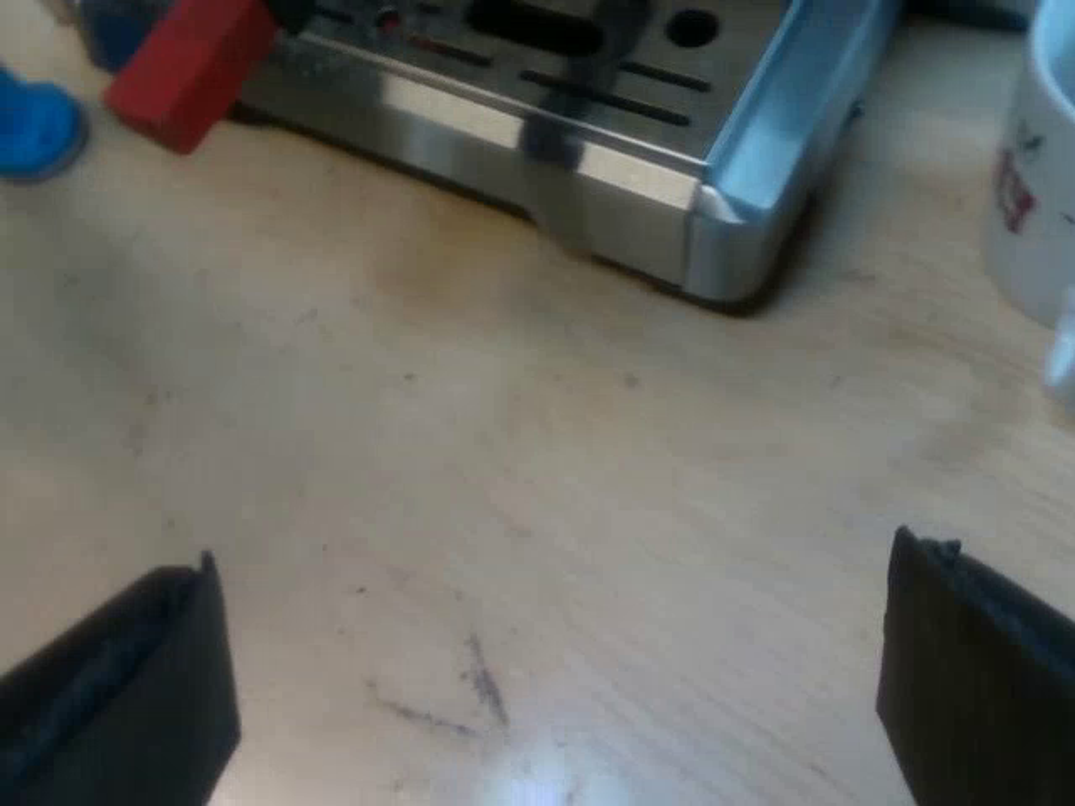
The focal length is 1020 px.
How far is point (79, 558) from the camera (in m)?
0.383
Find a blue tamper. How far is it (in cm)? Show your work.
Pixel: (32, 126)
Endpoints: (45, 83), (45, 178)
Size in the image = 178 - 83 = 95 px
Physical size: about 4.2 cm
Distance = focal length * physical size / size in the image = 1020 * 4.2 / 95 = 45.1 cm
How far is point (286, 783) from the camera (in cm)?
33.6
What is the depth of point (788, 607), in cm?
33.0
